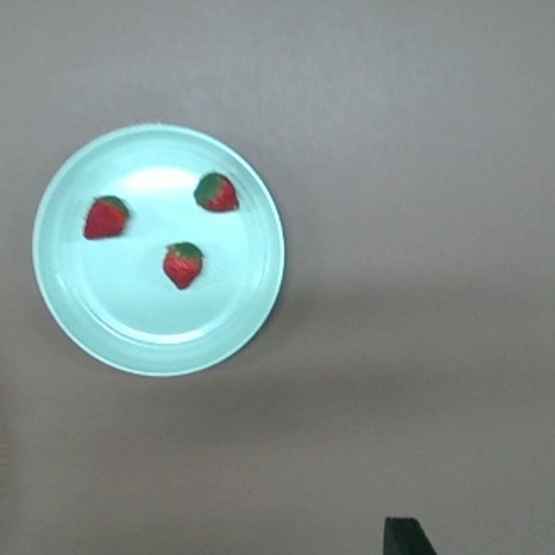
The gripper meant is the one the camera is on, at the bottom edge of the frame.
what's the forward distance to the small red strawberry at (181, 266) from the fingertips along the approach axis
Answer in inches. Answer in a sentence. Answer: The gripper's remaining advance to be level with the small red strawberry at (181, 266) is 13.7in.
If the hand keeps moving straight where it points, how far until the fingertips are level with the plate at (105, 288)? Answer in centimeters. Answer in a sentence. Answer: Depth-wise, along the approach, the plate at (105, 288) lies in front of the fingers by 37.4cm.
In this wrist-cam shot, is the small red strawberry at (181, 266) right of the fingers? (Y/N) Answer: N
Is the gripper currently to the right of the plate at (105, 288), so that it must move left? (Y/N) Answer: Y
